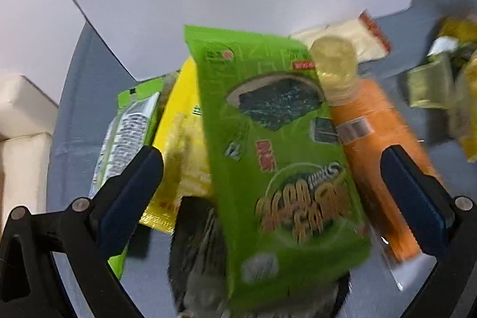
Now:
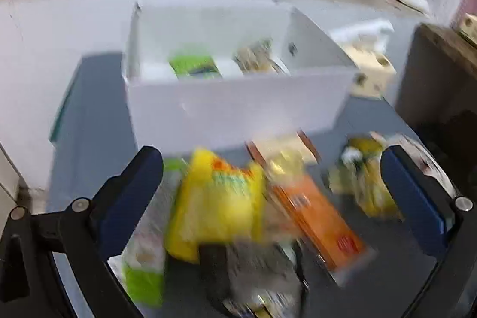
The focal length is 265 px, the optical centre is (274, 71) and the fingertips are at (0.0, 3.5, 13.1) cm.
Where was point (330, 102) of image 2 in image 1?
out of view
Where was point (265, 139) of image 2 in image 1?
[310, 29]
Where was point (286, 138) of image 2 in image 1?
[341, 23]
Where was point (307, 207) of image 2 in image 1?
[364, 137]
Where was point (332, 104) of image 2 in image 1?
out of view
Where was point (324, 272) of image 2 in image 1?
[383, 260]
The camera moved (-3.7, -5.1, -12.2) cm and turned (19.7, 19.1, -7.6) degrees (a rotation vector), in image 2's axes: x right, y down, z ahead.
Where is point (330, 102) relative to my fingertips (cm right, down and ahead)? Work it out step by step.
In image 1: out of view, so can't triangulate
Depth by eye ≈ 35.8 cm
Right of the camera ≈ 7.8 cm
Down from the camera ≈ 4.4 cm
Offset = (right, down, depth) − fingertips = (7.8, 4.4, 35.8) − (0.0, 3.5, 13.1) = (7.8, 0.9, 22.7) cm
Would closing now pinch that exact spot? no
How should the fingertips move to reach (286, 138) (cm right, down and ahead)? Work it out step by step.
In image 1: (341, 23)
Lens distortion: small
With the camera's turn undone = (341, 23) rotated by (-19.7, -19.1, 7.6) degrees = (250, 119)
Shift in x = 250 − 286 = -36 px
Pixels from centre = 250 − 274 = -24 px
Depth = (focal length × move right − pixels from centre × move ahead) / shift = (265 × (-3.7) − (-24) × (-12.2)) / (-36) = (-980.5 − 292.8) / (-36) = -1273.3 / (-36) = 35.4 cm
Right of the camera ≈ 1.7 cm
Down from the camera ≈ 9.2 cm
Offset = (right, down, depth) − fingertips = (1.7, 9.2, 35.4) − (0.0, 3.5, 13.1) = (1.7, 5.7, 22.3) cm
Would closing now pinch that exact spot? no
